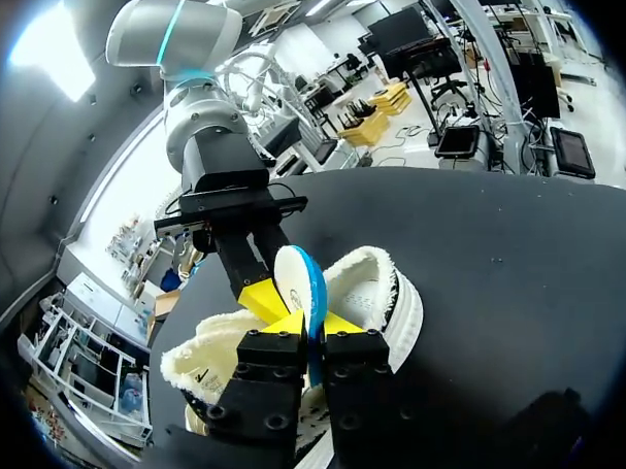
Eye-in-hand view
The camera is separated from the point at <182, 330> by 0.390 m.
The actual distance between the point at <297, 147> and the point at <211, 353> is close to 1.416 m.
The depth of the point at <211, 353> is 0.110 m.
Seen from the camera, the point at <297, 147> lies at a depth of 1.368 m.
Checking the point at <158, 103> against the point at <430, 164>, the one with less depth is the point at <430, 164>.
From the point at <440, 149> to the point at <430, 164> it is 0.591 m.
